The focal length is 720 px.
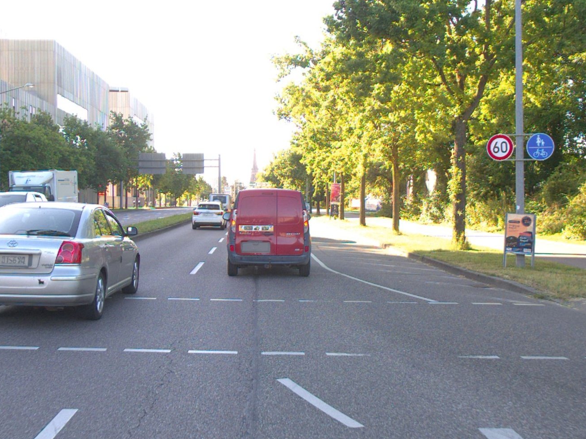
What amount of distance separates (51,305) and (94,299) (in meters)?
1.08

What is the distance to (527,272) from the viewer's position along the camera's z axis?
49.7 feet

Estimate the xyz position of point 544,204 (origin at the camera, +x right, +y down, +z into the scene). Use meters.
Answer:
(11.59, -0.67, 33.68)

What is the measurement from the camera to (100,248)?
9.06 m

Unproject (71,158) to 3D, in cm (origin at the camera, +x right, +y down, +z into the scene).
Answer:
(-2131, -558, 6856)

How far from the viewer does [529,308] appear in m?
11.3

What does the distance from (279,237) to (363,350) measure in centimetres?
651

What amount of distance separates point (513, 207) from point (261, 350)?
2796cm

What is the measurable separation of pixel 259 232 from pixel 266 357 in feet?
22.8

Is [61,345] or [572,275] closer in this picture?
[61,345]

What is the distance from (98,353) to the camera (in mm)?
7356

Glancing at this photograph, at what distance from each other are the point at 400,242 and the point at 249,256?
13612 mm

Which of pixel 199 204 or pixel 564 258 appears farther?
pixel 199 204

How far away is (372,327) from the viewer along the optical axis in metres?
9.32

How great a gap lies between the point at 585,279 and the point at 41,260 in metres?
10.4

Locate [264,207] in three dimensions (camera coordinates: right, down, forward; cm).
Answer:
(-56, -23, 1429)

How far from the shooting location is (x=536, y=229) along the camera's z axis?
31.0 metres

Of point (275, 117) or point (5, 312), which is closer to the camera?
point (5, 312)

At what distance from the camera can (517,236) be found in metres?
28.6

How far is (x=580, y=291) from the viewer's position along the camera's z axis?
41.5 feet

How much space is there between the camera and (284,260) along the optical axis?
14.2 metres

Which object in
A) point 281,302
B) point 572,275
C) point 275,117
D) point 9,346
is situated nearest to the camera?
point 9,346

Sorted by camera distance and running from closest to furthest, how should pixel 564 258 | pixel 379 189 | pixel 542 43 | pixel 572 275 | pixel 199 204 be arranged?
pixel 572 275, pixel 564 258, pixel 542 43, pixel 199 204, pixel 379 189
